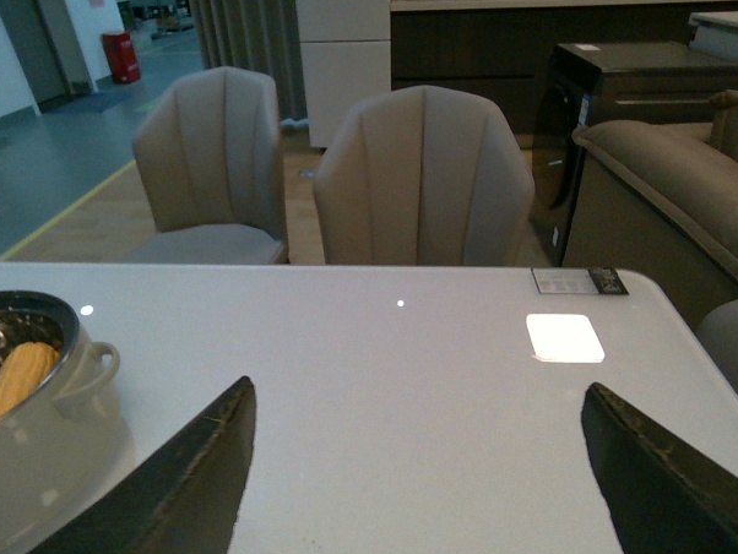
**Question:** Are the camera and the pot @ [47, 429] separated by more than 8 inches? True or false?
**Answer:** true

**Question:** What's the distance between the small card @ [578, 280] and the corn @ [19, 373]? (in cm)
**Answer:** roughly 74.9 centimetres

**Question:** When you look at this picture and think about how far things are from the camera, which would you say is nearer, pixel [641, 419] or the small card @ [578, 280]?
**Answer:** pixel [641, 419]

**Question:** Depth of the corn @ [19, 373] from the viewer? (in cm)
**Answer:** roughly 46.4 centimetres

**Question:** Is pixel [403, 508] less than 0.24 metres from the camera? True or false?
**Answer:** false

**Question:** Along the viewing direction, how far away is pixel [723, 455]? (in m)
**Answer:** roughly 0.495 metres

